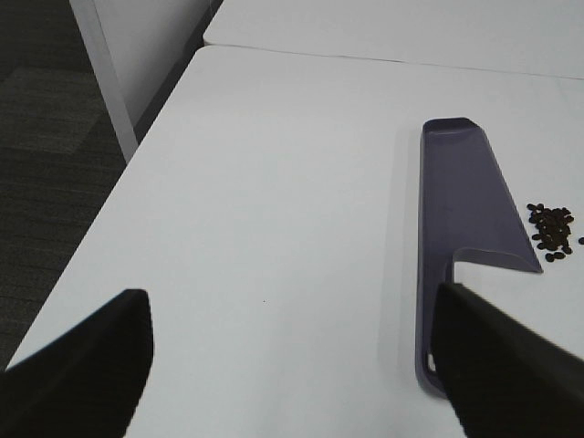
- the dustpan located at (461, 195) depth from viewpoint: 523 millimeters
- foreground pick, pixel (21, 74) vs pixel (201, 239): pixel (201, 239)
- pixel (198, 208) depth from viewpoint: 499 millimeters
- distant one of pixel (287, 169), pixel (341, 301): pixel (287, 169)
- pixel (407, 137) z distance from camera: 586 millimeters
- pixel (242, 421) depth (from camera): 358 millimeters
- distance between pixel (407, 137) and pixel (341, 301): 258 millimeters
